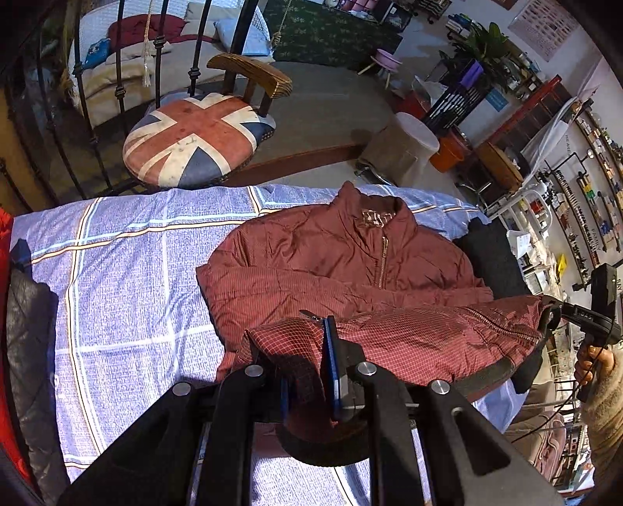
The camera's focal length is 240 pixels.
### What is the distance between the camera and the spot at [383, 78]?
1) 1291 mm
2) 2370 mm
2

### Am I right that the spot at [494, 147] is closer to the camera than the spot at [133, 299], or not?
1) Yes
2) No
2

### For this image, determine the depth of the spot at [122, 255].
1) 281 mm
2) 445 mm
3) 705 mm
4) 1117 mm
1

### Can you measure the spot at [133, 299] to the spot at [494, 147]?
1) 4580 mm
2) 2569 mm
2

### which one is more distant the spot at [204, 318] or the spot at [264, 420]
1) the spot at [204, 318]
2) the spot at [264, 420]
1

### Depth of the spot at [319, 426] from the viewer?
1) 85 mm
2) 124 mm
1

